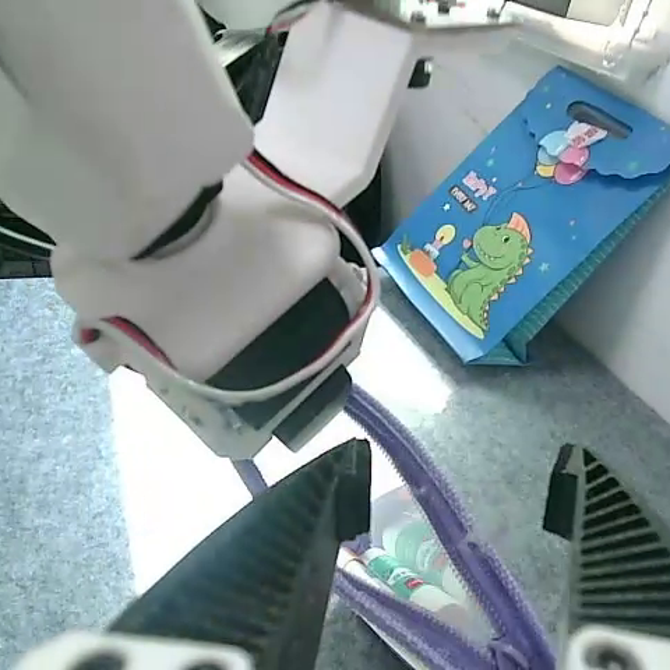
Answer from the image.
the blue gift bag seen at (538,210) overall length (millimeters): 246
the blue gift bag seen at (538,210) depth (from camera) (millimeters): 531
